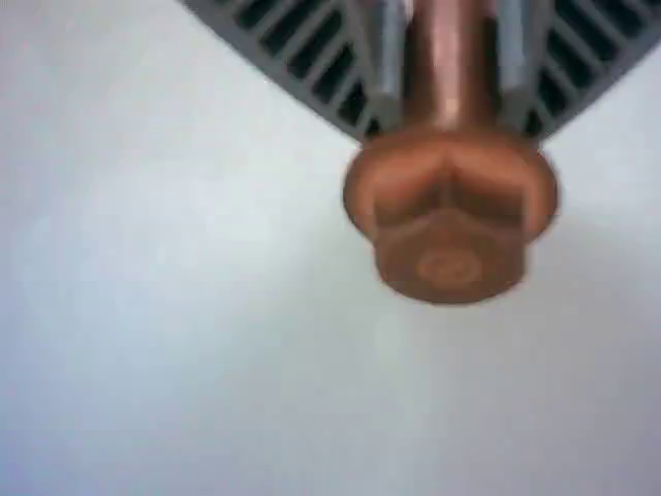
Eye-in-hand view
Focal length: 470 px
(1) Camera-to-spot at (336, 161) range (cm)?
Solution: 14.0 cm.
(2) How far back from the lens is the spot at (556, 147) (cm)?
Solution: 13.6 cm.
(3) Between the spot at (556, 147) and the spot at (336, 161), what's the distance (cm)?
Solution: 6.4 cm.
